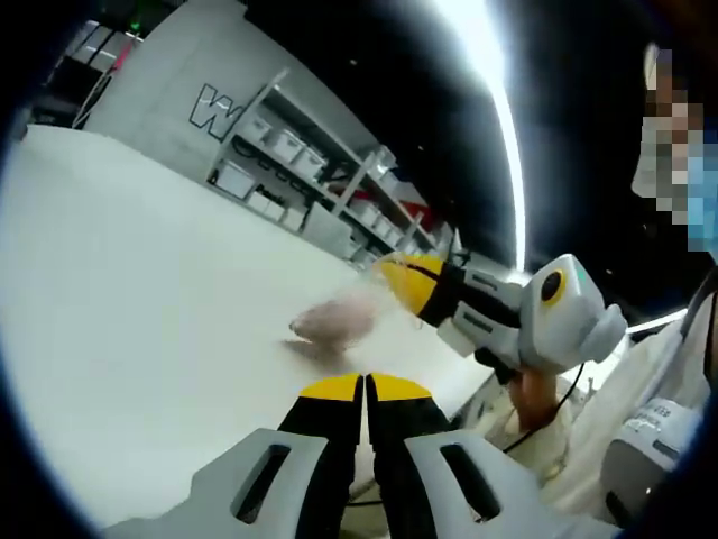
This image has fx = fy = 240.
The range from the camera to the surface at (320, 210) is 1.52 m.
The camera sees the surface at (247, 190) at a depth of 2.19 m.
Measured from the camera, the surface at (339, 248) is 1.73 m away.
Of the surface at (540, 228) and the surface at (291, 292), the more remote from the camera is the surface at (540, 228).
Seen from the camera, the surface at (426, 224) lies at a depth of 5.23 m.
